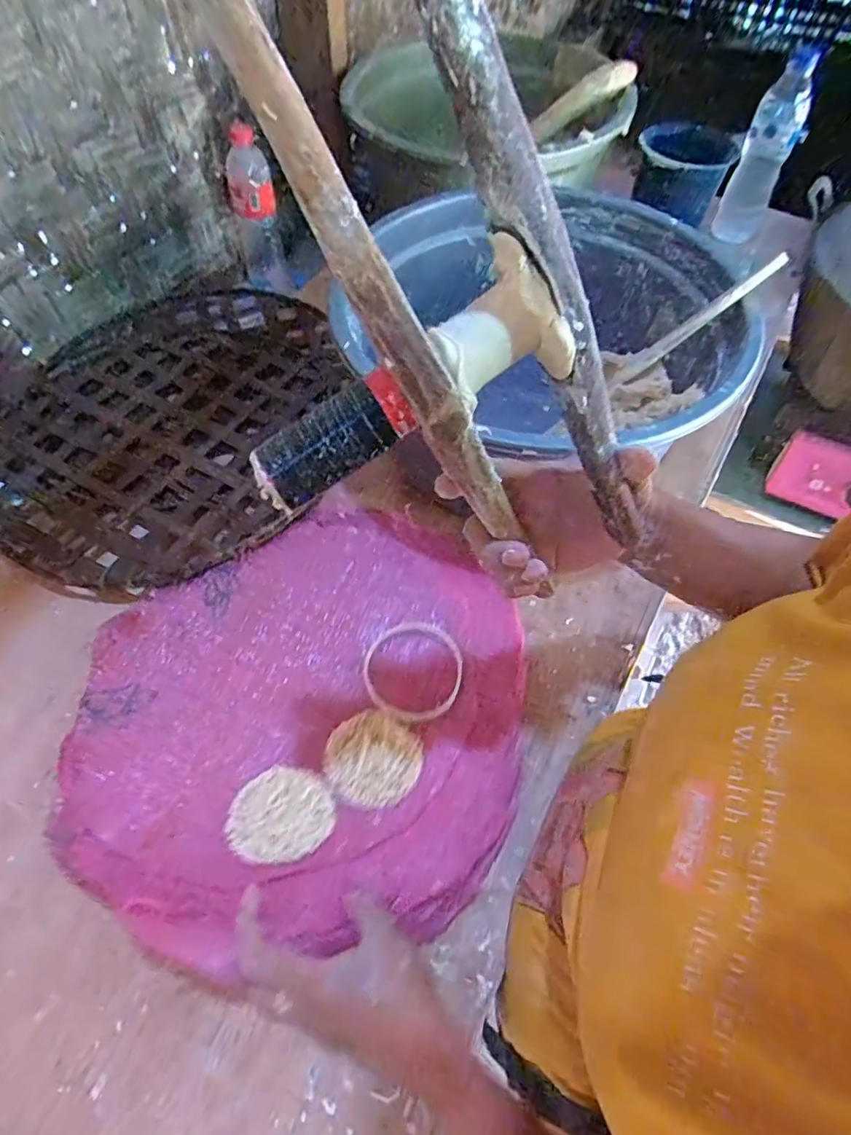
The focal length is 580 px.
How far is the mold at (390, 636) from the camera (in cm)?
53.0
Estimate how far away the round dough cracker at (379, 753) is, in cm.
48.4
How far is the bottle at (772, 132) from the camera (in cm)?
83.2
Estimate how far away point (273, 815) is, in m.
0.45
